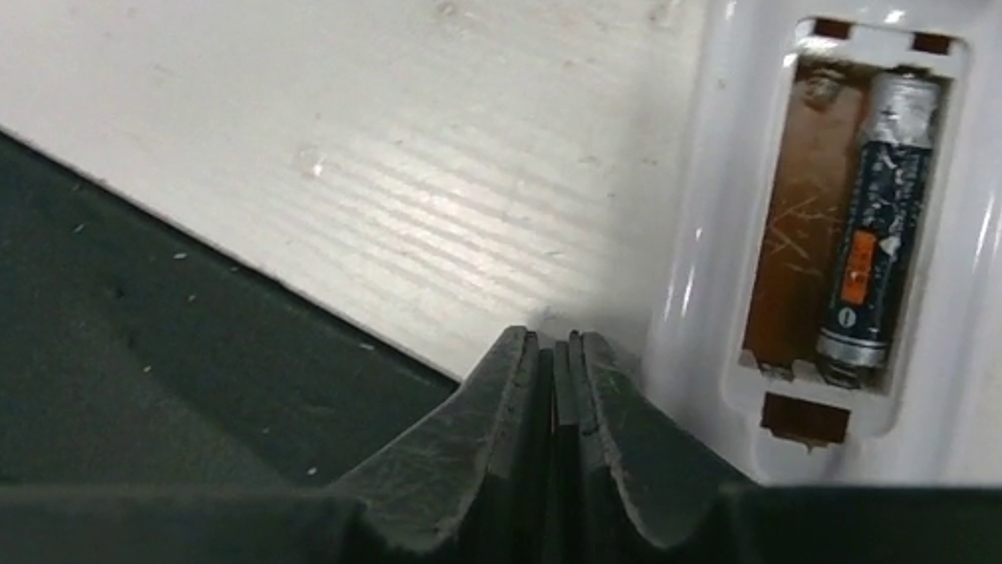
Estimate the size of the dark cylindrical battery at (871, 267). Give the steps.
Physical span: about 4.9 cm
Edges: (848, 383), (912, 70)
Span in pixels = sqrt((912 - 848)^2 + (383 - 70)^2) = 319 px
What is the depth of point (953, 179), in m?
0.138
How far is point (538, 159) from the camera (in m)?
0.150
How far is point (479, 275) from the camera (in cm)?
15.4
